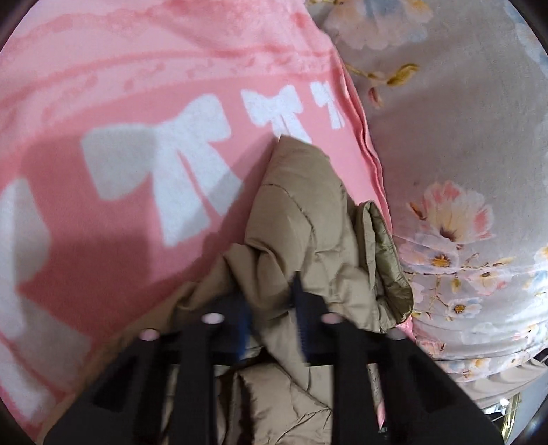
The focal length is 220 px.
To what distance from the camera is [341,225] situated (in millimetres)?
195

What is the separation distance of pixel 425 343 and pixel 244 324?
1.100 metres

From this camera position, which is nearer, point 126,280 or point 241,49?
point 126,280

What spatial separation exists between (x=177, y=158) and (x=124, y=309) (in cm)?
9.4

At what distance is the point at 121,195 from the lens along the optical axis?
0.090m

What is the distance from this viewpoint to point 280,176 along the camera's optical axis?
0.526ft

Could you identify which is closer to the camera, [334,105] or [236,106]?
[236,106]

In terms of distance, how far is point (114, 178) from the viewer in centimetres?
8.7

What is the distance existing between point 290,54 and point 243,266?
266 millimetres

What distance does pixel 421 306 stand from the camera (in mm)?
619

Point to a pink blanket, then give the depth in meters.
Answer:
[133, 82], 0.096 meters

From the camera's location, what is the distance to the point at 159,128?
11.1 centimetres

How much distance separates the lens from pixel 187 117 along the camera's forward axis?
0.129 m

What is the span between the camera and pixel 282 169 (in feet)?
0.545

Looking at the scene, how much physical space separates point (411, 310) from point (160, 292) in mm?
401

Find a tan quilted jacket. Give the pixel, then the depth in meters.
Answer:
(307, 210), 0.155 meters

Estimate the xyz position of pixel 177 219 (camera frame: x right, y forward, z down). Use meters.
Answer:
(-0.056, 0.118, -0.002)

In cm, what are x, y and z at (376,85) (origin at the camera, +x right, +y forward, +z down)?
(19.1, 30.9, -25.7)

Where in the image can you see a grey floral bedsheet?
(465, 134)

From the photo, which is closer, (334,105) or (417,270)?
(334,105)
